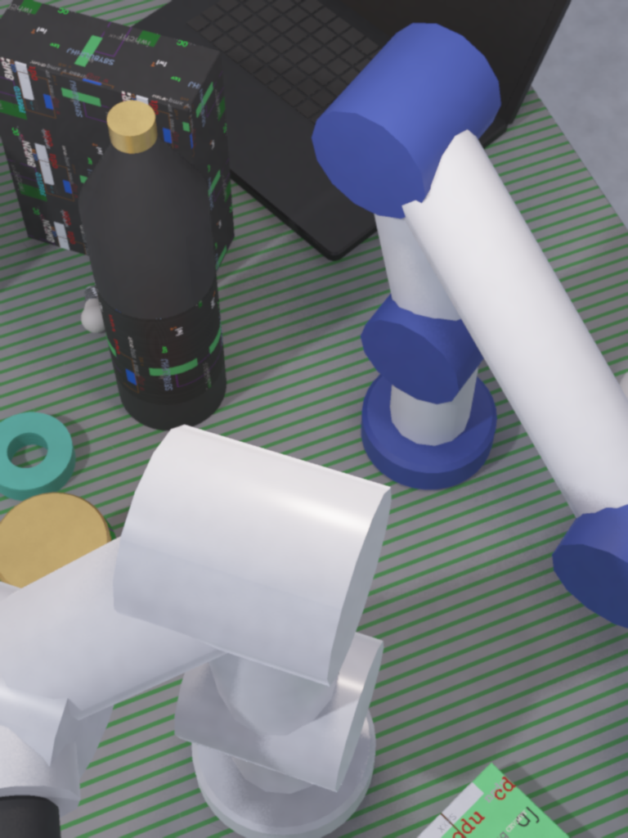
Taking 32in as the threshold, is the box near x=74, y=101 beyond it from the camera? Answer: yes
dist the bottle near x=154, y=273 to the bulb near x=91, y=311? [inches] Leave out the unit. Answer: 8.7
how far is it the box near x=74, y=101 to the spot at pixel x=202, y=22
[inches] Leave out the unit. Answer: 13.3
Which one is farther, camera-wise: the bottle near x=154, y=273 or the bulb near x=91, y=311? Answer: bulb
